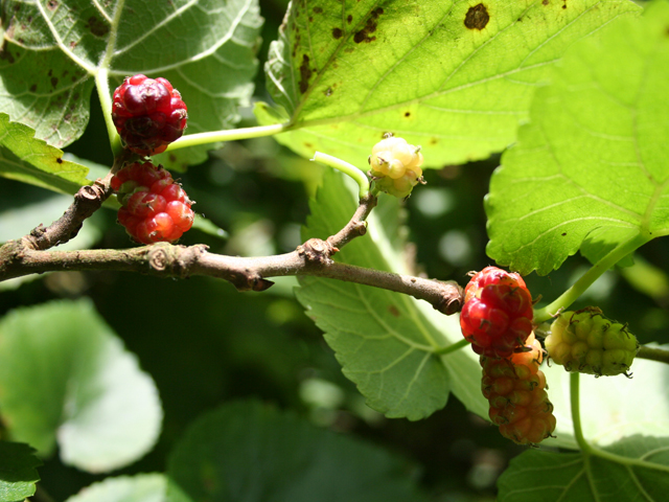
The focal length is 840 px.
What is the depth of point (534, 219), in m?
0.123
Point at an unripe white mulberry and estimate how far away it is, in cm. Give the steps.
Location: (395, 165)
Opposite edges: (387, 134), (405, 197)
Apparent size = √((405 − 387)² + (197 − 134)²) = 66 px
Real size ≈ 1.0 cm
Depth = focal length × real size / apparent size = 840 × 1.0 / 66 = 12.7 cm
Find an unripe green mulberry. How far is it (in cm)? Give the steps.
Location: (591, 343)
Opposite edges: (550, 333), (636, 355)
Apparent size = √((636 − 550)² + (355 − 333)²) = 89 px
Real size ≈ 1.3 cm
Depth = focal length × real size / apparent size = 840 × 1.3 / 89 = 12.3 cm
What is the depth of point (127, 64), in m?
0.152
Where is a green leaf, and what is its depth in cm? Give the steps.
Location: (384, 318)
Opposite edges: (319, 190), (434, 410)
Apparent size = √((434 − 319)² + (410 − 190)²) = 248 px
Real size ≈ 4.5 cm
Depth = focal length × real size / apparent size = 840 × 4.5 / 248 = 15.2 cm
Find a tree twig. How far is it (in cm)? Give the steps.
Location: (75, 211)
Opposite edges: (33, 249), (135, 155)
Apparent size = √((135 − 33)² + (249 − 155)²) = 139 px
Real size ≈ 2.2 cm
Depth = focal length × real size / apparent size = 840 × 2.2 / 139 = 13.3 cm
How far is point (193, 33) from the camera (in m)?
0.158
